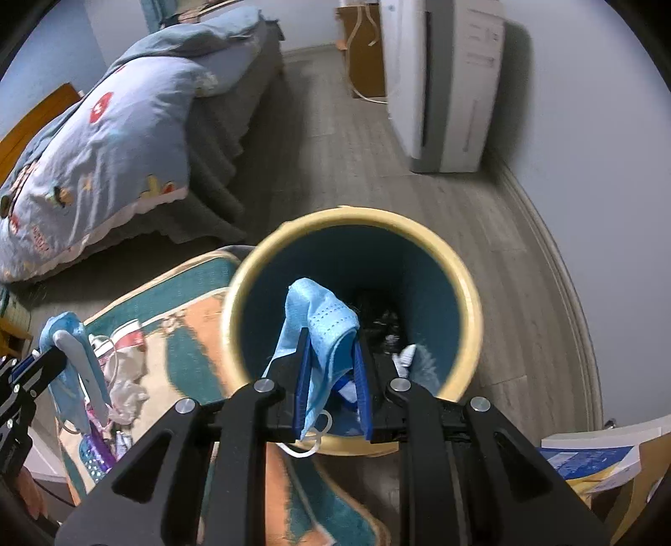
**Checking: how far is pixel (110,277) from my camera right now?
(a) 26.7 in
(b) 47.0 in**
a

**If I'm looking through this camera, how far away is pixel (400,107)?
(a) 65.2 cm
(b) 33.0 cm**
a

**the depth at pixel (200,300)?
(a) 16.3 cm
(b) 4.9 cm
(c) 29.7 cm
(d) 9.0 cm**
c

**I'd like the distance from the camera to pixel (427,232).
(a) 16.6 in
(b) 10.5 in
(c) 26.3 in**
b

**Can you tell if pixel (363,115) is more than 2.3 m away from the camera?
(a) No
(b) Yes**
a

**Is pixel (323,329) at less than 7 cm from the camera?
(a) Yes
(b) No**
b

